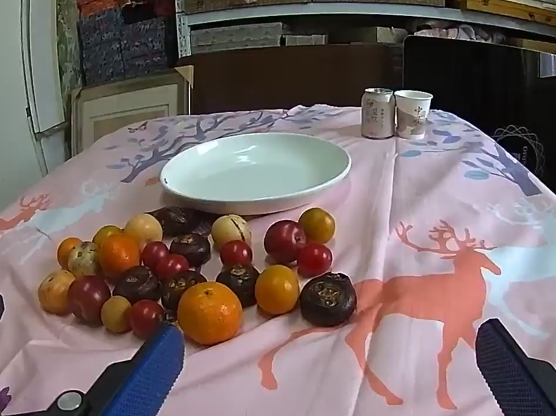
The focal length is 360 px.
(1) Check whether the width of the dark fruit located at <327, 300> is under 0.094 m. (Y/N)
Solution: Y.
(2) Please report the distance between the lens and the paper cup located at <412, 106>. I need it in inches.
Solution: 25.0 in.
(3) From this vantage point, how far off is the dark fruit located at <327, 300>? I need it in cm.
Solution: 26.5 cm.
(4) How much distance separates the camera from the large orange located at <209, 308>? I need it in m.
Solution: 0.233 m.
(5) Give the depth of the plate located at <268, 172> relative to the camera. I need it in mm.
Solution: 517 mm.
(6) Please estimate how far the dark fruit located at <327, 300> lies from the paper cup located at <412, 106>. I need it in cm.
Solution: 48.4 cm.
